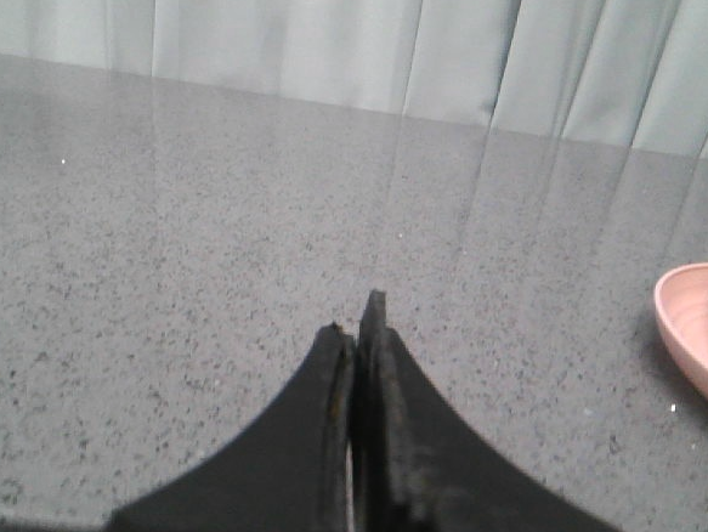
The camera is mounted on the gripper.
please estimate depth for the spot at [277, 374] About 0.256 m.
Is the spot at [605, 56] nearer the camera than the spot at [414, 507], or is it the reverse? The spot at [414, 507].
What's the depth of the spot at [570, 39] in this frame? About 0.709 m.
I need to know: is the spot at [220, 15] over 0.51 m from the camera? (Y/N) Y.
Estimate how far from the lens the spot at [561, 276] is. About 0.385 m.
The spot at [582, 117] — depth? About 0.752 m.
